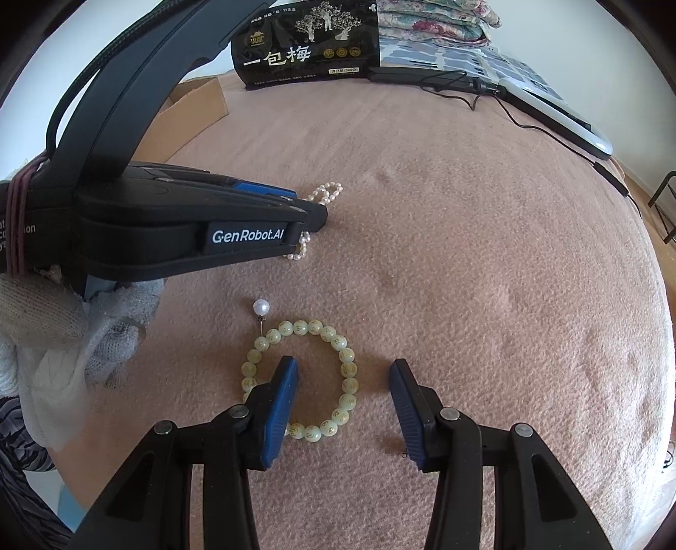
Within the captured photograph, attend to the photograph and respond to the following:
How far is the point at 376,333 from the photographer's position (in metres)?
0.127

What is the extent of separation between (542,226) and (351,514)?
0.228 m

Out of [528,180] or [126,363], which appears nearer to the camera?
[126,363]

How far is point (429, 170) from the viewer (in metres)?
0.189

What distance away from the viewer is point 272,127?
251mm

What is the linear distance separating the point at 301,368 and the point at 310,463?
0.047 metres

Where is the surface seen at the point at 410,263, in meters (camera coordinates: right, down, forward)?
(0.042, -0.007, 0.146)

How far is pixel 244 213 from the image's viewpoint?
0.225 ft

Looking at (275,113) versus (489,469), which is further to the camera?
(275,113)

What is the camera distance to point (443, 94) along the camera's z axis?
288 mm

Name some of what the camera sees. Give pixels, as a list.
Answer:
- pale green bead bracelet (350,373)

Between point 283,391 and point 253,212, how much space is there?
0.063 meters

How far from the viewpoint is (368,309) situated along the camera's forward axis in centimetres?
13.4

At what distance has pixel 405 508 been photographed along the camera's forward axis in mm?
81

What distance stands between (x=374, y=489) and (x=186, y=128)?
39.1 centimetres

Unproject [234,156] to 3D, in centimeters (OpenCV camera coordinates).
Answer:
(-10.3, -11.9, 22.7)

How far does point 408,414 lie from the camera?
80mm

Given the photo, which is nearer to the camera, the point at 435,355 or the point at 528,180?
the point at 435,355
